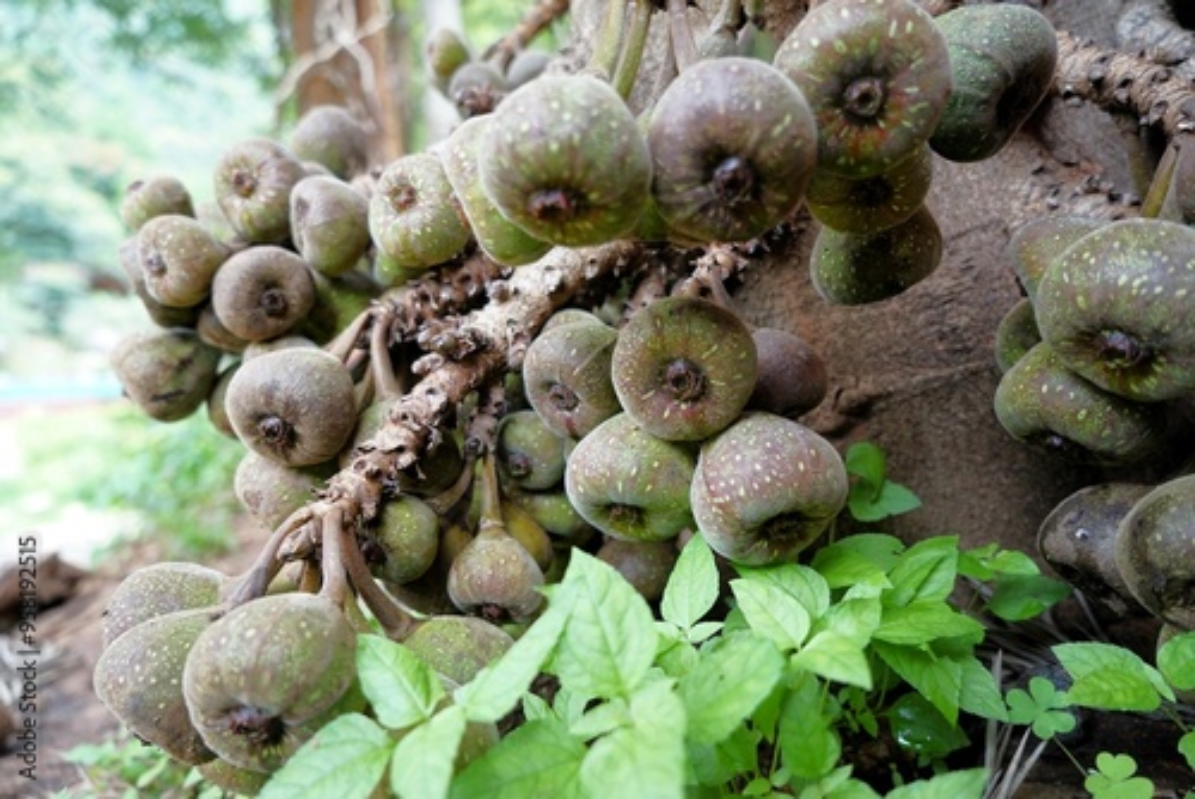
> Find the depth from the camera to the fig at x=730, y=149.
29.1 centimeters
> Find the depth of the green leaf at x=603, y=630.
29.8 centimeters
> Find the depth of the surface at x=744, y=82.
29.1 centimeters
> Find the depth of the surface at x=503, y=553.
39.4 centimeters
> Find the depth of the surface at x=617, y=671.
29.2 centimeters
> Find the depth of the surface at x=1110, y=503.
38.7 centimeters
